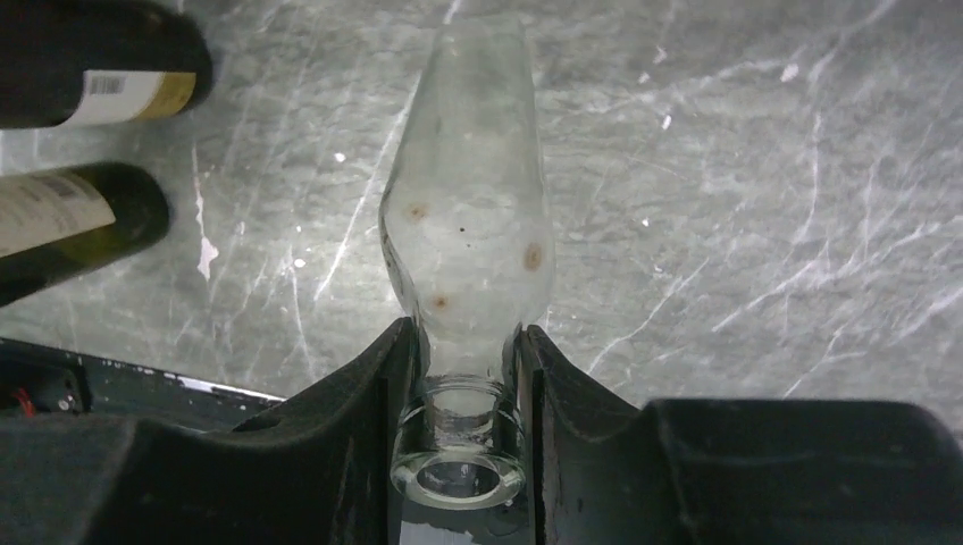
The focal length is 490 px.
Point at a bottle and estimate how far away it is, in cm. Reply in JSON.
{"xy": [85, 215], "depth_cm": 32.1}
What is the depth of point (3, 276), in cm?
27.8
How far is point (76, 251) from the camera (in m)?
0.319
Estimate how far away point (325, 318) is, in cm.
40.7
